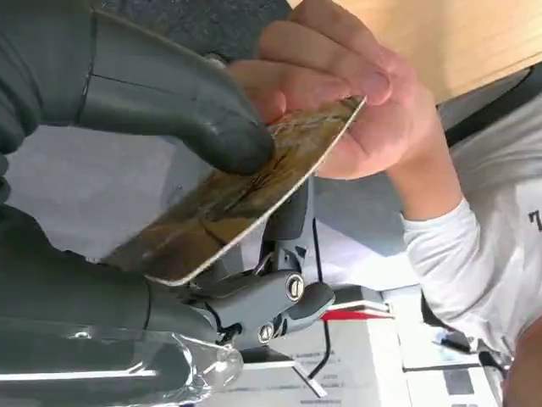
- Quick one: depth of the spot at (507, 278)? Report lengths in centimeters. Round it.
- The spot at (507, 278) sits about 57 cm away.
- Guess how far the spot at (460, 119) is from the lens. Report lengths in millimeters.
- Estimated at 694 mm.
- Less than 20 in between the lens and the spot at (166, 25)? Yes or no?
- No.
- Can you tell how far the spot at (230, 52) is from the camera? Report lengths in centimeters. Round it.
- About 134 cm.
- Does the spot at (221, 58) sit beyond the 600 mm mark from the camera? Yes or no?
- Yes.
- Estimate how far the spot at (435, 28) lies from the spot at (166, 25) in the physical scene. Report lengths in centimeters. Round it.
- It comes to 107 cm.
